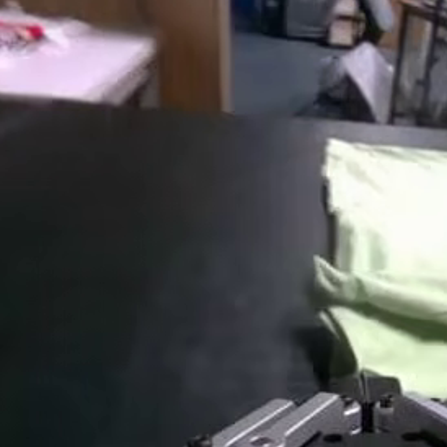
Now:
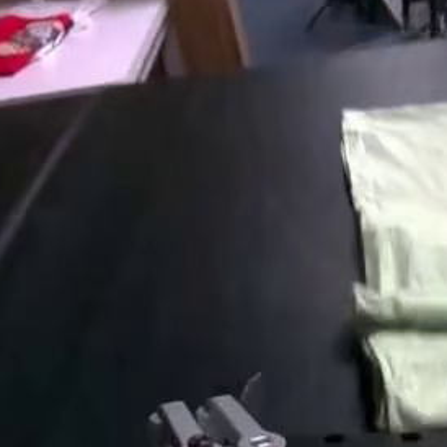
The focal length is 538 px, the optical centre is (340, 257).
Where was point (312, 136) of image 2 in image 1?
[291, 191]
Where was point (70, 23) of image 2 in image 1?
[40, 36]
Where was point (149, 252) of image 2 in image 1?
[34, 290]
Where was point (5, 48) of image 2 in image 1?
out of view
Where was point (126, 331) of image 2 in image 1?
out of view
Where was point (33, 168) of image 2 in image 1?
out of view
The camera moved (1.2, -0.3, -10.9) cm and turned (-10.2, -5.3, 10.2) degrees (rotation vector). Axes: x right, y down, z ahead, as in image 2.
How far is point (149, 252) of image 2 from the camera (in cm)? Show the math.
Match in image 1: (34, 290)
Lens distortion: small
With the camera's turn undone = (34, 290) rotated by (10.2, 5.3, -10.2) degrees = (99, 242)
Shift in x = 99 − 149 = -50 px
Pixels from centre = 99 − 340 = -241 px
Depth = (focal length × move right − pixels from centre × move ahead) ÷ shift = (538 × 1.2 − (-241) × (-10.9)) ÷ (-50) = (645.6 − 2626.9) ÷ (-50) = -1981.3 ÷ (-50) = 39.6 cm
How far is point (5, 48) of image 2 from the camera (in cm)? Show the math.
Match in image 1: out of view, so can't triangulate
Depth ≈ 77.5 cm
